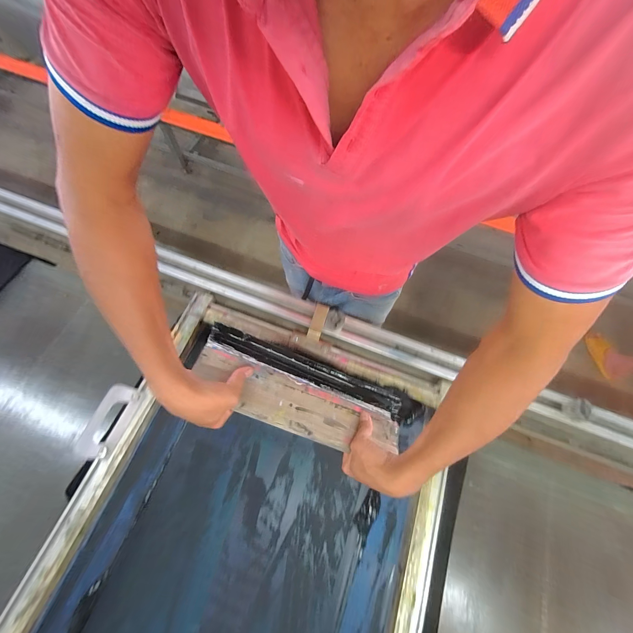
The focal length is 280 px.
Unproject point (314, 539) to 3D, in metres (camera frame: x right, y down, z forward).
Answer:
(-0.003, 0.371, 0.467)

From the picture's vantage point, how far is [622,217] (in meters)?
0.191

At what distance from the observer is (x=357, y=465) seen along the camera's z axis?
41.4 centimetres

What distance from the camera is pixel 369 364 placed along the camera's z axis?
56.1cm

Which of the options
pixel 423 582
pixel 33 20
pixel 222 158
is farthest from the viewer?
pixel 222 158

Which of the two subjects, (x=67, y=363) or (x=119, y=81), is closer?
(x=119, y=81)

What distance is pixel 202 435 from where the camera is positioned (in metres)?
0.515

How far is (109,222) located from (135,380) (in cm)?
42.6

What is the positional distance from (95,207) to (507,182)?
0.380 m

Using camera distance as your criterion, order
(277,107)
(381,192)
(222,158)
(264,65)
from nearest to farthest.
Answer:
(264,65) < (277,107) < (381,192) < (222,158)

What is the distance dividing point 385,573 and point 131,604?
390mm

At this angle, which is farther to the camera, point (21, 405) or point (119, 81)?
point (21, 405)

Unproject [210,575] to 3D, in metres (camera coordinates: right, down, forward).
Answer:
(-0.167, 0.409, 0.443)

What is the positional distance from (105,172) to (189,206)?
142.9 cm

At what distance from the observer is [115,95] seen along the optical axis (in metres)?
0.220

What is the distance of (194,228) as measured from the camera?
1529 mm

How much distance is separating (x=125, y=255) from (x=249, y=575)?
1.667 feet

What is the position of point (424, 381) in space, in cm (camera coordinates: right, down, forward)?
(21.6, 13.0, 55.8)

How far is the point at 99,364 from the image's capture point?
1.861 ft

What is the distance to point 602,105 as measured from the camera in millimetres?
153

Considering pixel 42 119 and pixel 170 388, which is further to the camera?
pixel 42 119

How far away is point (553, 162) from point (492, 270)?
5.124ft

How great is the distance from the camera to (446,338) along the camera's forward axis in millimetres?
1415
